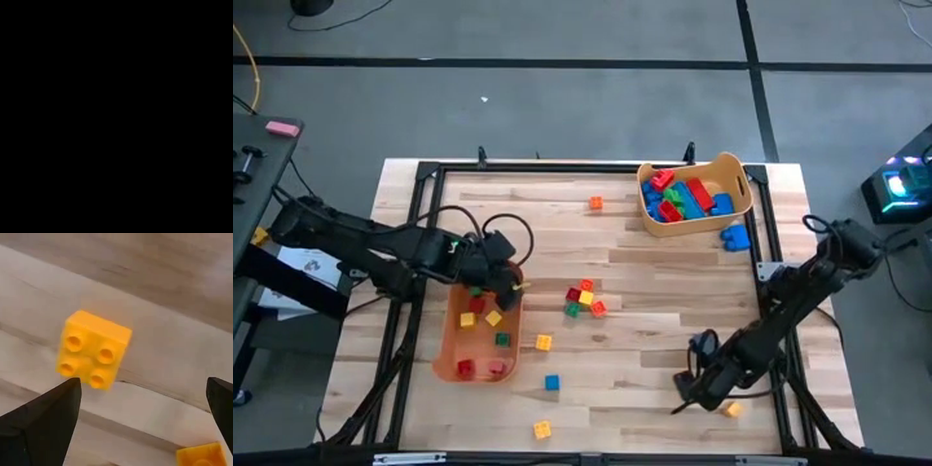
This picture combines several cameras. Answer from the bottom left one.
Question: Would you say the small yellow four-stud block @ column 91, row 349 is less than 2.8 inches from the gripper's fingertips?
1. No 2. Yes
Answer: 2. Yes

